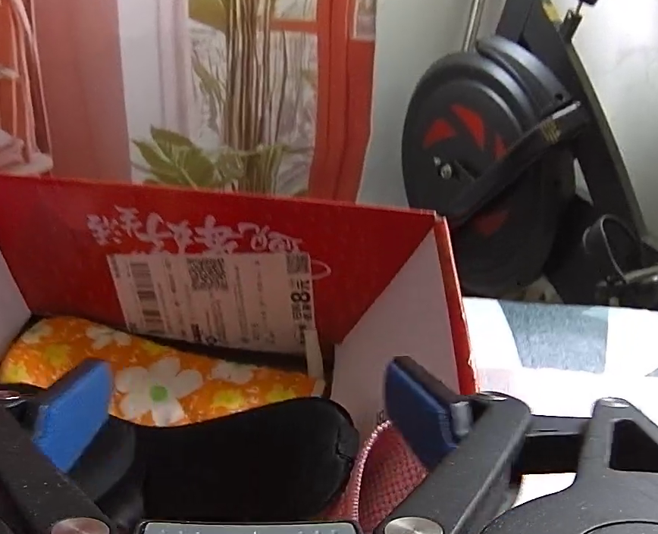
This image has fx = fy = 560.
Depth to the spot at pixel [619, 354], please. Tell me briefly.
From the lens, the spot at pixel [619, 354] is about 42.5 centimeters away.
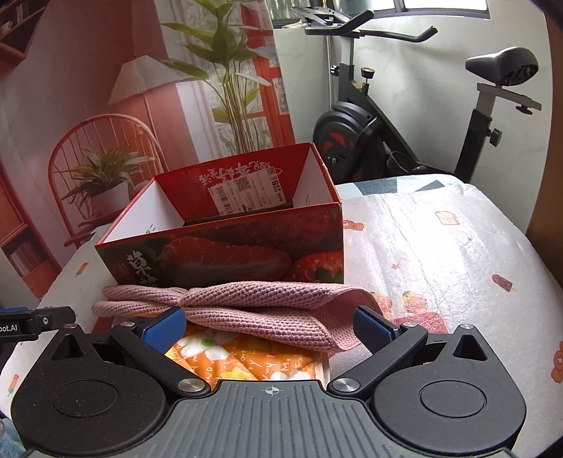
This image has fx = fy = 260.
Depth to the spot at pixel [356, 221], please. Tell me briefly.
From the lens, the spot at pixel [356, 221] is about 43.7 centimeters away.
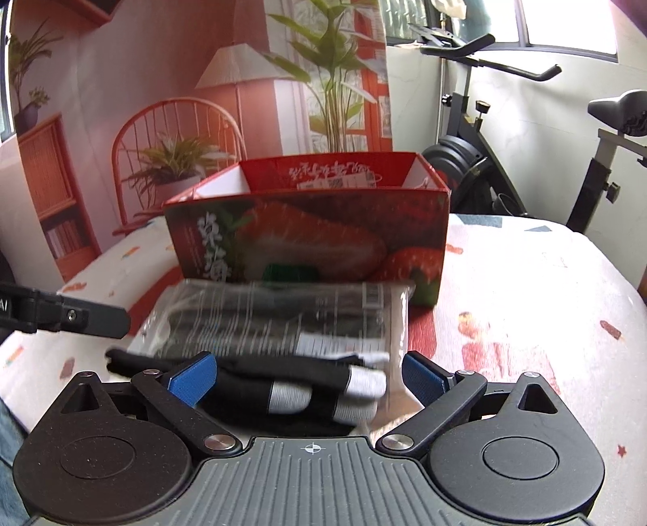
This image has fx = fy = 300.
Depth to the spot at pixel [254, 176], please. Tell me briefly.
From the lens, the spot at pixel [254, 176] is about 49.9 centimeters away.
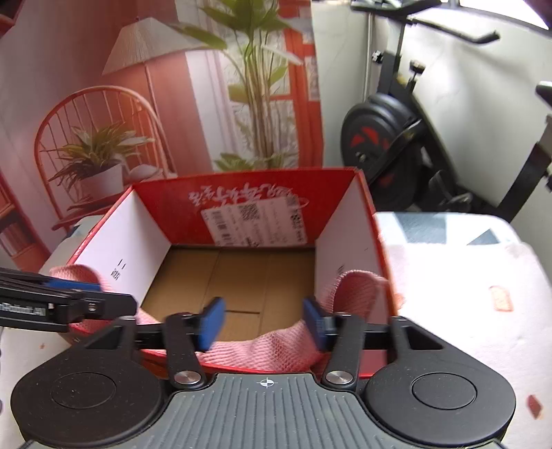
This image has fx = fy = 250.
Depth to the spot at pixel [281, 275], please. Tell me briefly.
From the lens, the spot at pixel [281, 275] is about 33.1 centimeters away.
